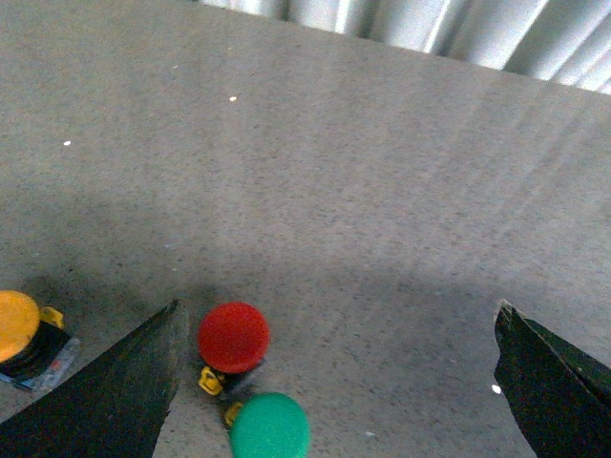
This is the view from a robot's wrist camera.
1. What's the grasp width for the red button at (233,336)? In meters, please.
Maybe 0.04 meters.
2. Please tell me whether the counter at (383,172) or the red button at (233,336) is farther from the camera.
The counter is the farther one.
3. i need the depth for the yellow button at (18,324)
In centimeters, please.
The depth is 18 centimeters.
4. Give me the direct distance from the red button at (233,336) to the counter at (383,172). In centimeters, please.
Roughly 26 centimeters in a straight line.
